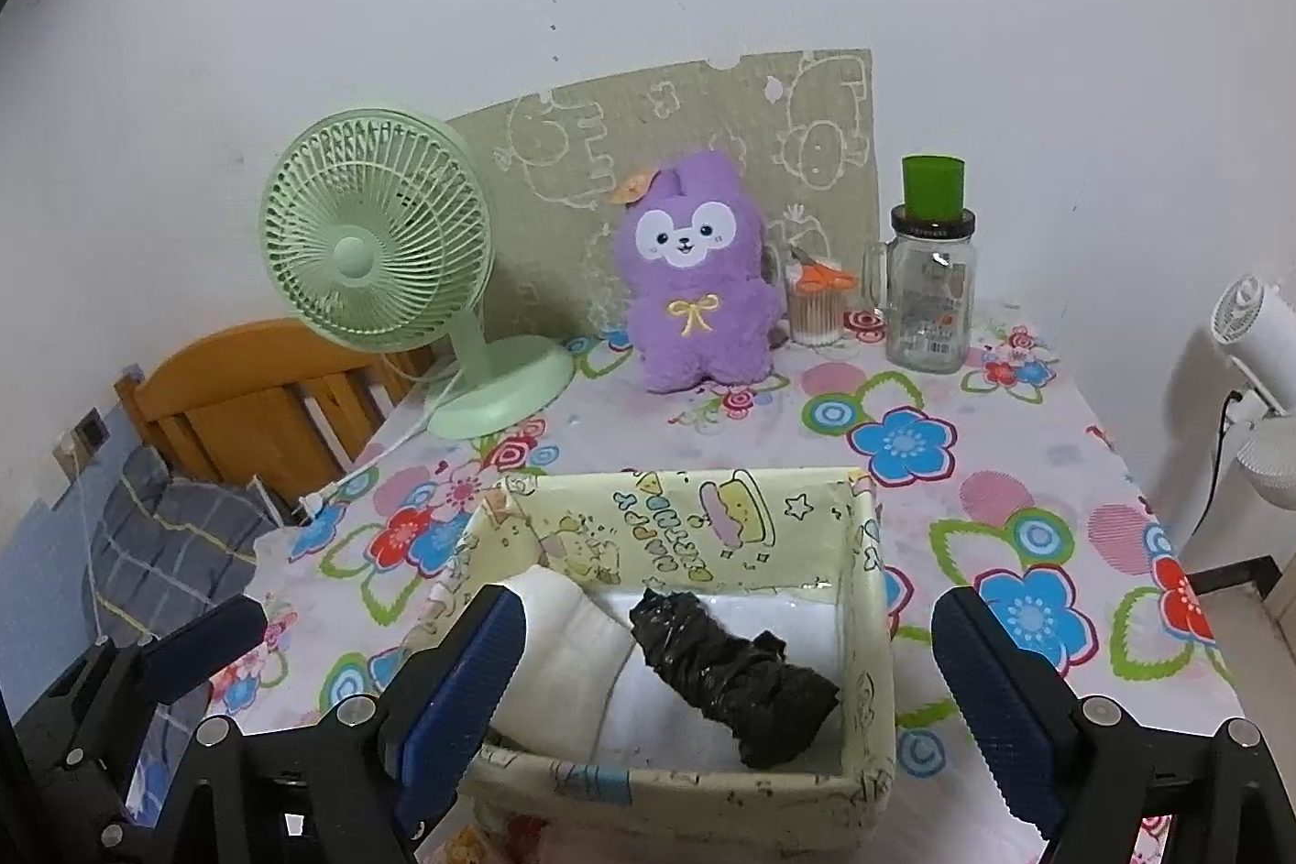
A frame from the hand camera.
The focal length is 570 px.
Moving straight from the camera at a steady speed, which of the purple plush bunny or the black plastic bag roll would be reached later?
the purple plush bunny
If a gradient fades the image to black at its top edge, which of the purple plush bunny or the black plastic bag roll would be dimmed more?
the purple plush bunny
